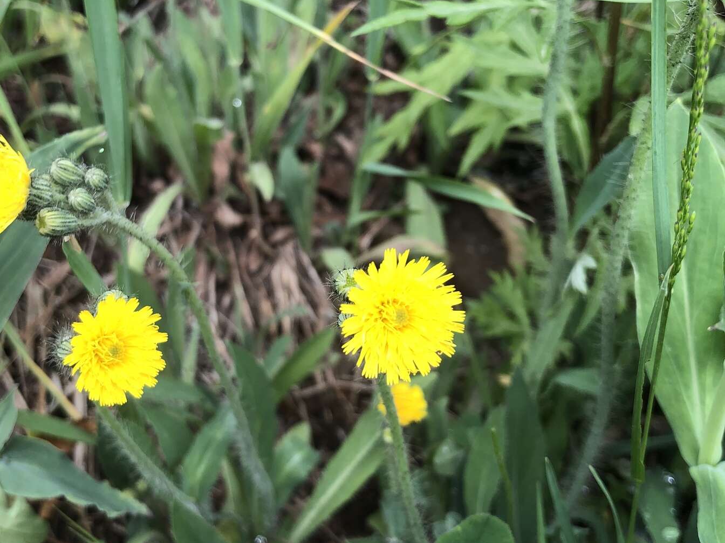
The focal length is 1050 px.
The distance separating the flower bud cluster located at (65, 196) and the green stem located at (214, 359) is roughly 42 millimetres.
The camera sees the green stem located at (214, 359) at a depth of 190 millimetres.
To grasp the flower bud cluster located at (65, 196), the gripper must open about 14 millimetres.
